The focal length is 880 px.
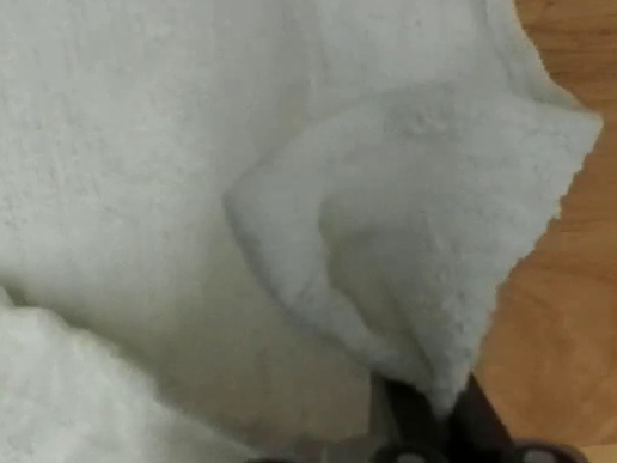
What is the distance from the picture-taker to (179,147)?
10.17 inches

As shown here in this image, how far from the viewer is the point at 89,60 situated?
258mm

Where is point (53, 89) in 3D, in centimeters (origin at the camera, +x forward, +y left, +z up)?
(25.9, 7.5, 4.2)

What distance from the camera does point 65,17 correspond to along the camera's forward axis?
257 millimetres

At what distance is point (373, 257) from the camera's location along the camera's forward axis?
17.2cm

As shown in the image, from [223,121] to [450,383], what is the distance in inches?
5.01

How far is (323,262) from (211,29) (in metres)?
0.11

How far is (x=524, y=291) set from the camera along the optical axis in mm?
304

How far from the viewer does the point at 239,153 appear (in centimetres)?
25.6

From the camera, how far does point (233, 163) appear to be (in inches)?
10.09

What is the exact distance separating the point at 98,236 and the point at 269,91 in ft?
0.22

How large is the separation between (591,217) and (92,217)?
0.17 meters

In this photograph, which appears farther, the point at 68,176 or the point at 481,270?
the point at 68,176

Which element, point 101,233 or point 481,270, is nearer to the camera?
point 481,270

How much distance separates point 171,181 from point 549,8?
0.13 metres

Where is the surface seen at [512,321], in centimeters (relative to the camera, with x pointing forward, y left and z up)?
(30.6, -7.0, -3.1)

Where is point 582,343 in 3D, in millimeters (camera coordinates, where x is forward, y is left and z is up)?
(311, -96, -40)

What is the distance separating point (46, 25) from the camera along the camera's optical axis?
0.26 metres

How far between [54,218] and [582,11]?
0.587ft

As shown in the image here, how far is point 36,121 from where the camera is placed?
259 millimetres
